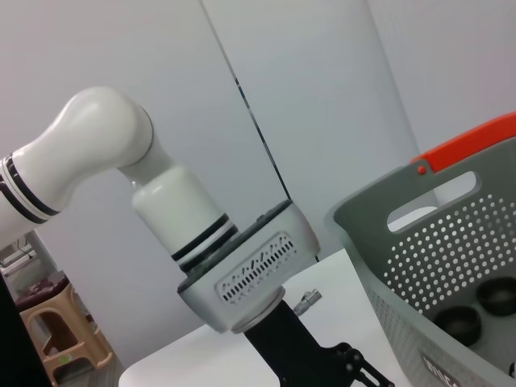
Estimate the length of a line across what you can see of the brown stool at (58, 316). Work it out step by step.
Actual span ≈ 40.2 cm
Endpoints: (42, 281), (77, 358)
Apparent span = √((77 − 42)² + (358 − 281)²) = 85 px
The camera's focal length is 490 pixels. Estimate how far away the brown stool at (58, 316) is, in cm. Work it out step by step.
Depth = focal length × actual span ÷ apparent span = 490 × 40.2 ÷ 85 = 231.7 cm
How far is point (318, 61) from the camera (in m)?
0.775
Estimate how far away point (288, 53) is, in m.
0.764
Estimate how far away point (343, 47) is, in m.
0.774
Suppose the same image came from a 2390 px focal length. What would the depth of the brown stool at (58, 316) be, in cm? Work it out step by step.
Depth = focal length × actual span ÷ apparent span = 2390 × 40.2 ÷ 85 = 1130.3 cm
